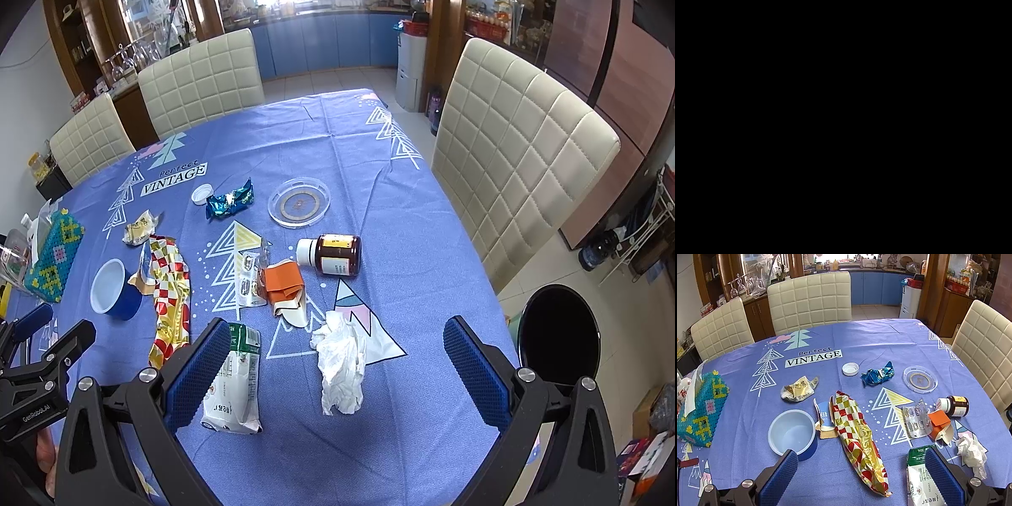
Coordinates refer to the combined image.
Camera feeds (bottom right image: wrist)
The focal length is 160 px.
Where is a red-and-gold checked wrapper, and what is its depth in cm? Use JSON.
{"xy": [861, 443], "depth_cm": 26.5}
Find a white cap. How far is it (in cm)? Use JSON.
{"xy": [850, 369], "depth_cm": 39.1}
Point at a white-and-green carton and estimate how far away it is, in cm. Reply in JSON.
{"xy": [920, 487], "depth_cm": 21.0}
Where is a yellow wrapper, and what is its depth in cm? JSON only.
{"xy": [799, 391], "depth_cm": 33.8}
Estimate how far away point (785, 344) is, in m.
0.490
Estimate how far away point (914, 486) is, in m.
0.213
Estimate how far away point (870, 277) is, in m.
2.244
